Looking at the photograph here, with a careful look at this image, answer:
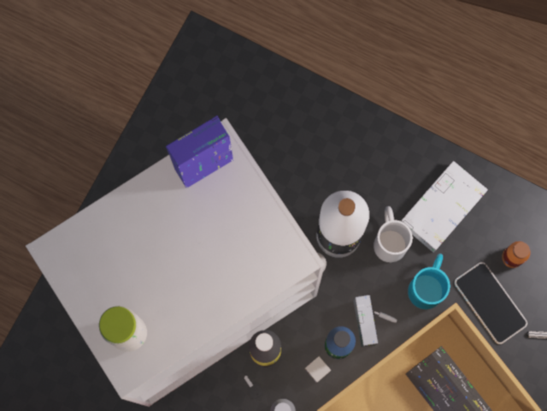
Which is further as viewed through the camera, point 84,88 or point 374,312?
point 84,88

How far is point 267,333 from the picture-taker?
2.283 metres

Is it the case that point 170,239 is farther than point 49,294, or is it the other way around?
point 49,294

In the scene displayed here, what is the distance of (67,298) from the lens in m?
2.022

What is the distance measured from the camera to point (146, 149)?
2.514 metres

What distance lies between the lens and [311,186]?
2.498 meters

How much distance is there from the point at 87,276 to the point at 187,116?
0.594 meters

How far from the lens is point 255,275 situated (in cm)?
202.8

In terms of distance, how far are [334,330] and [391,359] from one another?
0.169m

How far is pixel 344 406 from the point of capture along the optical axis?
241.3 centimetres

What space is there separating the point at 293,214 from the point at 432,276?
30.2 cm

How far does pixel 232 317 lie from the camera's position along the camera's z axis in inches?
79.32

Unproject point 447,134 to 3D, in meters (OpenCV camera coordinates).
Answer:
(0.472, -0.191, 3.369)

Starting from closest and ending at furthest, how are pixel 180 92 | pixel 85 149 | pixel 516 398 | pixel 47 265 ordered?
pixel 47 265 → pixel 516 398 → pixel 180 92 → pixel 85 149

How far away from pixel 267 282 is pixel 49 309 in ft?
2.014

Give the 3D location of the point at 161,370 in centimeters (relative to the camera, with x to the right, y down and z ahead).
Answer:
(-18.0, 26.5, 199.9)

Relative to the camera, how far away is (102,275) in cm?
202.9

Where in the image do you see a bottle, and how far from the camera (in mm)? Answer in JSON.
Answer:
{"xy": [339, 342], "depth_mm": 2282}
